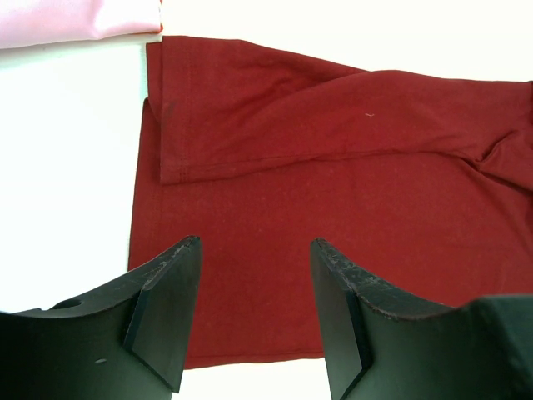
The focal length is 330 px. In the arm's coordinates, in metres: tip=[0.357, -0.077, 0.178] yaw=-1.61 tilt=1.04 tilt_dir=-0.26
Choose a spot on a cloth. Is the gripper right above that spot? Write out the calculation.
Cloth: at (275, 149)
Going straight down, the gripper lands at: (201, 240)
Gap right in the picture ≈ 0.068 m
Gap up in the picture ≈ 0.087 m
Picture right, in the arm's axes = (cos(yaw), sin(yaw)) = (cos(-1.61), sin(-1.61)) = (-0.039, -0.999)
Picture up, in the arm's axes = (-sin(yaw), cos(yaw)) = (0.999, -0.039)
Move = gap right * picture right + gap up * picture up = 0.068 * (-0.039, -0.999) + 0.087 * (0.999, -0.039) = (0.084, -0.071) m
New position = tip + move = (0.357, -0.077) + (0.084, -0.071) = (0.441, -0.148) m
Length of the move = sqrt(0.084^2 + (-0.071)^2) = 0.110 m
Lined up (within 0.02 m)? 0.110 >= 0.02, so no
